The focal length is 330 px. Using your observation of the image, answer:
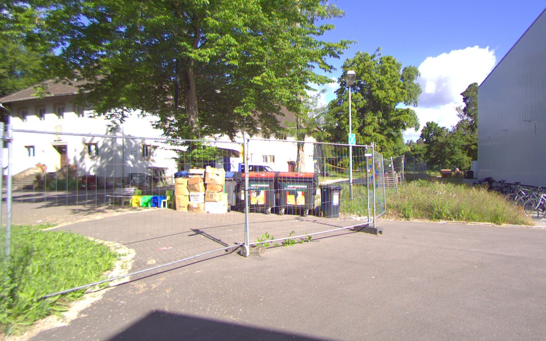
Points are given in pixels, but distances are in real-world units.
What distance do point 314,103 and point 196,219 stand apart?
1390cm

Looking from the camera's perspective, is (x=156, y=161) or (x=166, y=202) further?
(x=156, y=161)

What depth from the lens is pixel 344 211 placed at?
11.5 meters

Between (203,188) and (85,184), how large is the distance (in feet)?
55.0

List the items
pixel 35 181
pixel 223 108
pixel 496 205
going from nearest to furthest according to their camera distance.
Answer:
1. pixel 496 205
2. pixel 223 108
3. pixel 35 181

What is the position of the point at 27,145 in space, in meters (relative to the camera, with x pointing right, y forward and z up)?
(-22.75, 31.00, 2.19)

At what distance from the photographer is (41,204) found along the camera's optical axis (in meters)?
15.8

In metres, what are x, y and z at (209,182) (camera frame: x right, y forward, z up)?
(-2.24, 11.78, -0.41)

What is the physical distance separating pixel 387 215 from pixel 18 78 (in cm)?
4108

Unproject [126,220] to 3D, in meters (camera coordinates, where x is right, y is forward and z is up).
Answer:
(-4.41, 10.02, -1.43)

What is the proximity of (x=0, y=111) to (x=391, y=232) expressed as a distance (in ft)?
149

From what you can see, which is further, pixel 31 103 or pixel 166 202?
pixel 31 103

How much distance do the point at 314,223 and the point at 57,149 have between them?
29360 millimetres

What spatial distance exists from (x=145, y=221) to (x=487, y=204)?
10625 mm

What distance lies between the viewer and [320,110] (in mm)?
19949

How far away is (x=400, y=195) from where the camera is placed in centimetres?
1242

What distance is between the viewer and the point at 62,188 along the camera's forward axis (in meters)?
24.3

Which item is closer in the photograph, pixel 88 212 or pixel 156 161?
pixel 88 212

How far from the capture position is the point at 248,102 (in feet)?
40.0

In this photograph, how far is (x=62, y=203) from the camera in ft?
52.5

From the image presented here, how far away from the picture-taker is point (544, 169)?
87.1 feet

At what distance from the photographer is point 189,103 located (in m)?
13.7

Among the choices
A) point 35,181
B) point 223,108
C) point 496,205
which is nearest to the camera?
point 496,205
